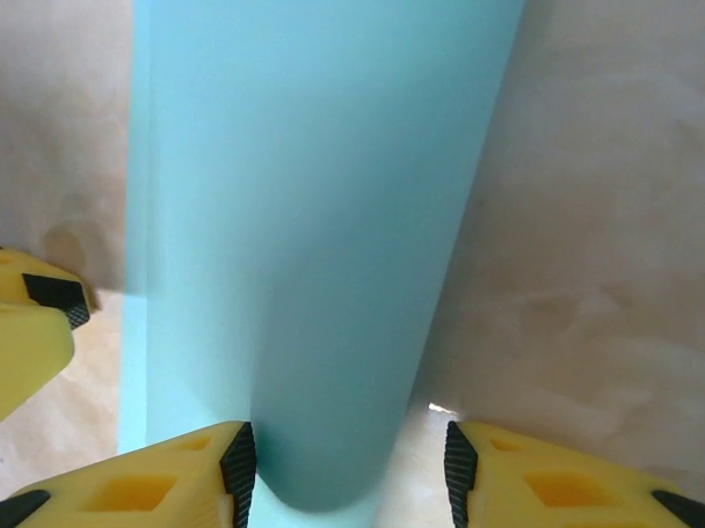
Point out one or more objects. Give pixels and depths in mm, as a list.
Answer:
- paper (325, 220): 98 mm

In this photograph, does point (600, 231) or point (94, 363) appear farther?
point (94, 363)

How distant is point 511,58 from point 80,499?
0.09m

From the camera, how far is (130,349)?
143mm

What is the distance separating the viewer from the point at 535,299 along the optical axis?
0.08 metres

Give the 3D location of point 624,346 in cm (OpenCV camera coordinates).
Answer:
(4.6, 1.4, 7.7)

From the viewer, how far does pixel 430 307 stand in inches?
3.61

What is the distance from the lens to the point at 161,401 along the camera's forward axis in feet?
0.46

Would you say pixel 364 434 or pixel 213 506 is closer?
pixel 213 506

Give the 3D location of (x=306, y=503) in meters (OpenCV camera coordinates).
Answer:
(-0.012, 0.064, 0.119)

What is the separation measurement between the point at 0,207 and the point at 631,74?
0.19 m

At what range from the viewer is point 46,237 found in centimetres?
15.1

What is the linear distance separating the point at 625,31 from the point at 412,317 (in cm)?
6.0

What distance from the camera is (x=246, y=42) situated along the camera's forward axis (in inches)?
3.85

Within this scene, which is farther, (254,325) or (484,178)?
(254,325)

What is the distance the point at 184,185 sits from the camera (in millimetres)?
115

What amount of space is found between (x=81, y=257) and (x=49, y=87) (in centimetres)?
5.1

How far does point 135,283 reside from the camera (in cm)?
13.4
